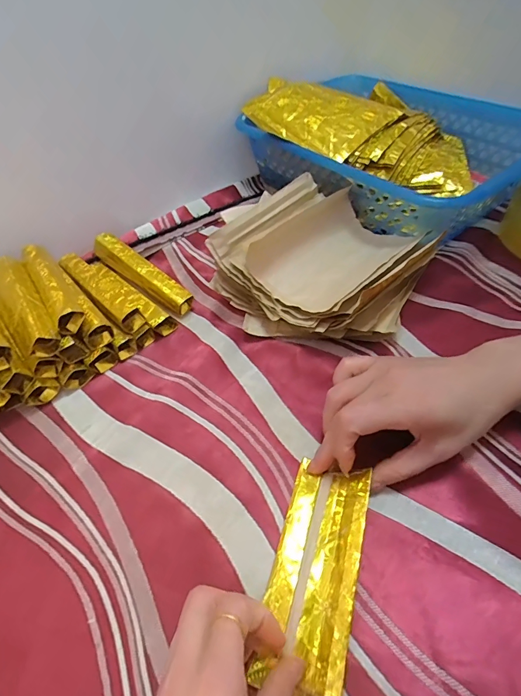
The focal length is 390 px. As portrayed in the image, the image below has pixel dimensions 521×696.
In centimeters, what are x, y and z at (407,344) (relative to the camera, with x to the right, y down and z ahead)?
(12.8, -0.3, 33.8)

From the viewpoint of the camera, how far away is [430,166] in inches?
17.69

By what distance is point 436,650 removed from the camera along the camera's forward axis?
0.22 meters

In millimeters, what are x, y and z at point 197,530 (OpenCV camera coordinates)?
(-42, 122, 261)

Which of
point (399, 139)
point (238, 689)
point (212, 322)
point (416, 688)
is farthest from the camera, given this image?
point (399, 139)

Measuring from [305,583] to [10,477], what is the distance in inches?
9.22

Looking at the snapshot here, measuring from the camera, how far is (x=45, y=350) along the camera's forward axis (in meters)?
0.32

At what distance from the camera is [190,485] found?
28.3 centimetres

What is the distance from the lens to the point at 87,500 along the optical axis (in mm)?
280

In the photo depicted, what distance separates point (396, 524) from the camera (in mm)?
254

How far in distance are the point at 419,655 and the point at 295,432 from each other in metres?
0.15

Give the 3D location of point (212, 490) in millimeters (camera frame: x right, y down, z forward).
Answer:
(-34, 103, 279)

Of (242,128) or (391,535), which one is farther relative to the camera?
(242,128)

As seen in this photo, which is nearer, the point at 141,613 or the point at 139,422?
the point at 141,613

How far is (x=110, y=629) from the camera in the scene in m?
0.23

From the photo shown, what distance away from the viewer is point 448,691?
200 mm

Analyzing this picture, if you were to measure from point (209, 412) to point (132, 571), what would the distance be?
0.400 ft

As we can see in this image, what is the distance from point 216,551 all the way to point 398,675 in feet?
0.39

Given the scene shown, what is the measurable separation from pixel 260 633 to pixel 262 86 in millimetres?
591

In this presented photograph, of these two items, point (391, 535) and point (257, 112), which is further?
point (257, 112)

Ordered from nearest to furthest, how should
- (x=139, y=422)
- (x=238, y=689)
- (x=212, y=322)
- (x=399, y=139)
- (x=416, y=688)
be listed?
(x=238, y=689), (x=416, y=688), (x=139, y=422), (x=212, y=322), (x=399, y=139)

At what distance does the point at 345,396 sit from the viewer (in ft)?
0.88

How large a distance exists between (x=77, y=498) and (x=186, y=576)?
0.328 feet
